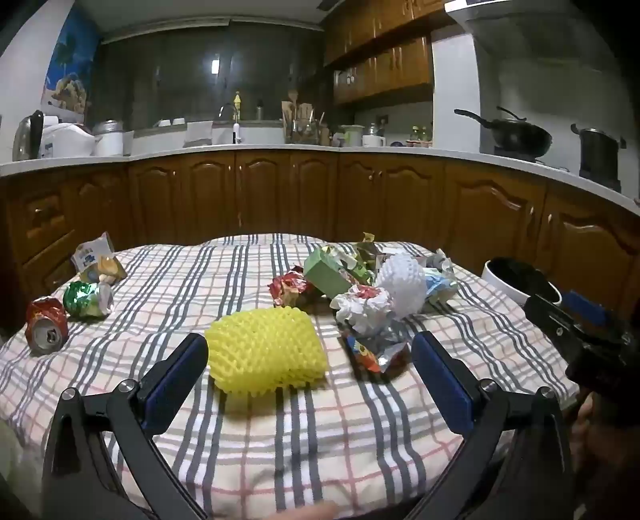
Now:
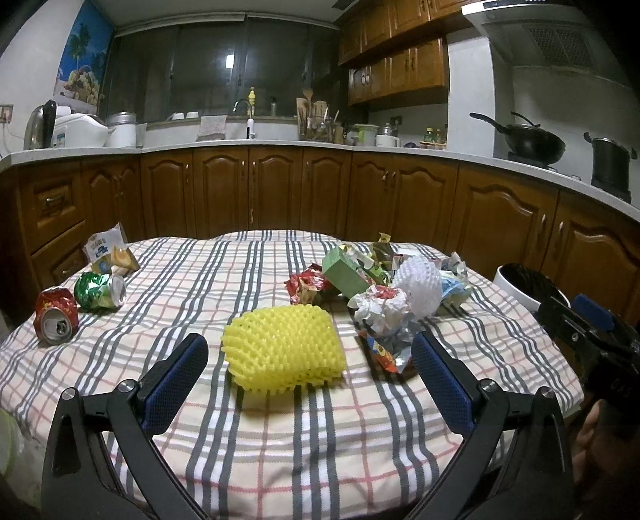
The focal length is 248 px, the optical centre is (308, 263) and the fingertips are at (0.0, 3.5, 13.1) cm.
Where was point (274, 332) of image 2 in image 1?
[252, 334]
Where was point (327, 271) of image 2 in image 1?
[308, 272]
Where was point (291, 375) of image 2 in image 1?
[272, 377]
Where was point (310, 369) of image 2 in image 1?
[291, 371]
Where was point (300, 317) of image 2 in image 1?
[278, 319]
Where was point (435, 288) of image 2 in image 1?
[419, 285]
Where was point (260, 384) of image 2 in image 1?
[240, 386]
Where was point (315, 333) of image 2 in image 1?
[294, 334]
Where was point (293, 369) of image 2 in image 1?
[272, 371]
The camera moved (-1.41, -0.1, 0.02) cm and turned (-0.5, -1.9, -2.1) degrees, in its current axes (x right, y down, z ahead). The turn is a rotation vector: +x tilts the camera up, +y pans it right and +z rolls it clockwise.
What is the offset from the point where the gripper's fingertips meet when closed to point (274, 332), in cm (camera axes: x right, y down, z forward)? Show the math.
Match in image 1: (252, 334)
Lens distortion: too large to triangulate
Depth ≈ 19.5 cm
Right of the camera ≈ -2.7 cm
Down from the camera ≈ 5.6 cm
Offset = (right, down, depth) − fingertips = (-2.7, 5.6, 19.5) − (0.0, 3.5, 13.1) = (-2.7, 2.1, 6.4) cm
Is that point where the fingertips would close? no
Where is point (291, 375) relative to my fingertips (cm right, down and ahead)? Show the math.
Match in image 1: (272, 377)
Lens distortion: too large to triangulate
Depth ≈ 18.5 cm
Right of the camera ≈ -1.3 cm
Down from the camera ≈ 9.0 cm
Offset = (right, down, depth) − fingertips = (-1.3, 9.0, 18.5) − (0.0, 3.5, 13.1) = (-1.3, 5.5, 5.4) cm
Is that point where the fingertips would close? no
